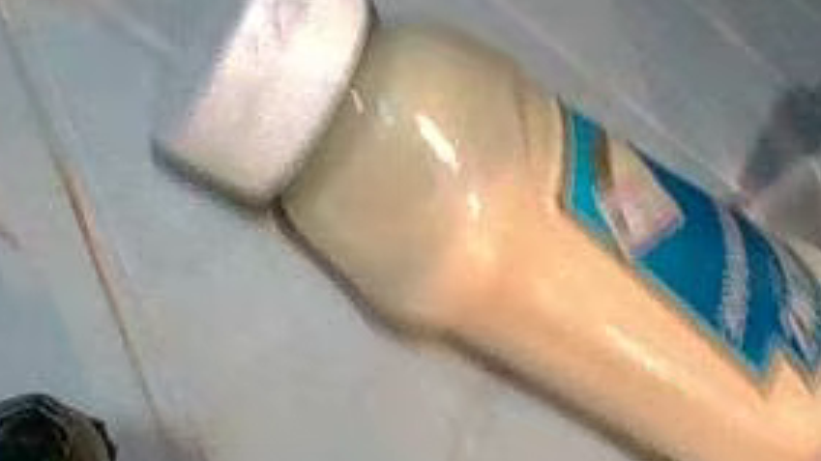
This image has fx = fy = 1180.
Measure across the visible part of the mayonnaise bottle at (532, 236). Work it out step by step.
True size ≈ 4.5 cm
Edge pixels: (471, 350), (593, 123)
Size in pixels = √((593 - 471)² + (350 - 123)²) = 258 px
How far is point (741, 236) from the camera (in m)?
0.219
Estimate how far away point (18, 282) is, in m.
0.167
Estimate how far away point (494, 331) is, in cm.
19.2
